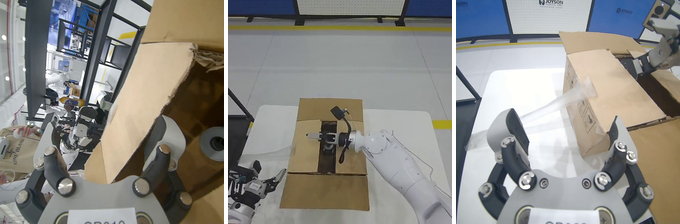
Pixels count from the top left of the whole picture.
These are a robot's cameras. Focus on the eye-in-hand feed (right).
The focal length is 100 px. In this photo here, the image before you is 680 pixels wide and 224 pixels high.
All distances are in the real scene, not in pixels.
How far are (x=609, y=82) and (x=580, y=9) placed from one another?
2.35 m

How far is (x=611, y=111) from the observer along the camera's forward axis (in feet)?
0.56

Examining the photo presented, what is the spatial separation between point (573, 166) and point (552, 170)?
0.181 ft

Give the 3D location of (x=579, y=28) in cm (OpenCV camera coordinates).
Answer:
(22.2, -167.6, 198.5)

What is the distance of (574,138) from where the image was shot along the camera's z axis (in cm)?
30.7

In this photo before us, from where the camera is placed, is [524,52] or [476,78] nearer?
[476,78]

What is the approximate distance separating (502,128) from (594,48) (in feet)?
1.02

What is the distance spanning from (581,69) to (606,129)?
14.5 cm

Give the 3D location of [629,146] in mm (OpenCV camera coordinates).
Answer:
(54, 30, 89)

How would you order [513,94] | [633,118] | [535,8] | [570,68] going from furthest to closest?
[535,8] → [513,94] → [570,68] → [633,118]

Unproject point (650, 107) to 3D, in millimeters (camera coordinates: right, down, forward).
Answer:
(145, -7, 177)

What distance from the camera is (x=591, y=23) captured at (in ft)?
6.44

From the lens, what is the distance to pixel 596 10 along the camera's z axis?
5.865 feet

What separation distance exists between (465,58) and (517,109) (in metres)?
1.99

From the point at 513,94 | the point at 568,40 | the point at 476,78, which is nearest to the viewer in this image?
the point at 568,40

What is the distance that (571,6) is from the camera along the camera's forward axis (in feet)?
5.44

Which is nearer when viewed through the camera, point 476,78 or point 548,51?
point 476,78

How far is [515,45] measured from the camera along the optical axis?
1.77 meters

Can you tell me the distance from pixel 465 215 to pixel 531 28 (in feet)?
7.89

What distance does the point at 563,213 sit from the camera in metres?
0.04

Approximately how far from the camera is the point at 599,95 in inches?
7.46

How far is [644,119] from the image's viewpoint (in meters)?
0.17

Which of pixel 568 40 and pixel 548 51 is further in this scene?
pixel 548 51
